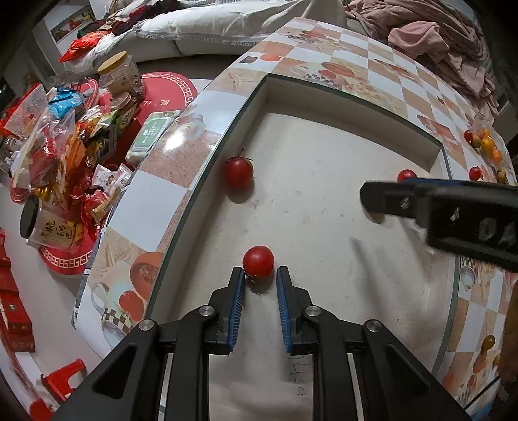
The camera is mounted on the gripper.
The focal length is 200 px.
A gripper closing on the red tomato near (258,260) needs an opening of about 19 millimetres.
